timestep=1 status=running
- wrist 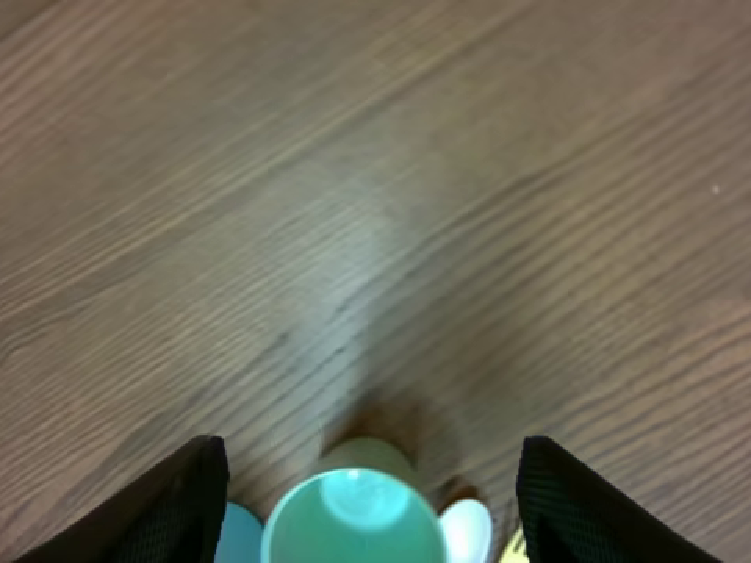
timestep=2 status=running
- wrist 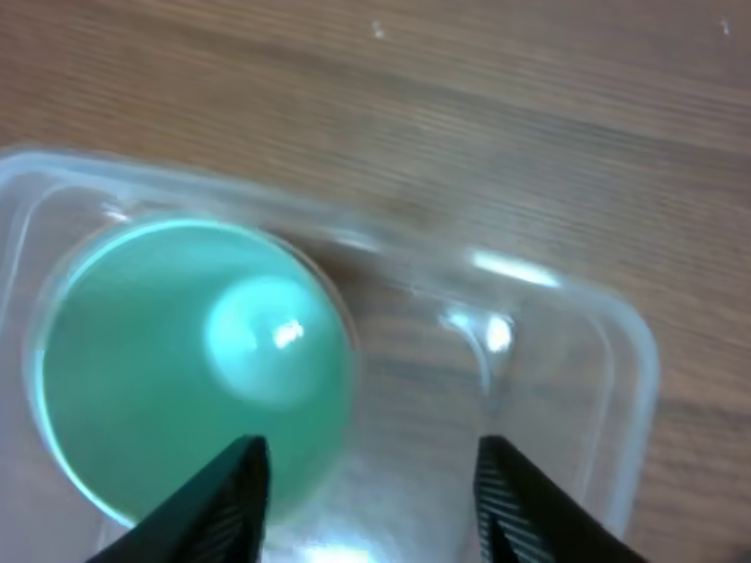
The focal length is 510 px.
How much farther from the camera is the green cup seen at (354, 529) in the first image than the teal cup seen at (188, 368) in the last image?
14 cm.
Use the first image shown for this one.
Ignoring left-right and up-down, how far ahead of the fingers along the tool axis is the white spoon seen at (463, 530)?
13 cm.
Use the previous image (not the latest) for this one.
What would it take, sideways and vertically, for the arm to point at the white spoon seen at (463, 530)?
Right: 6 cm and down: 17 cm.
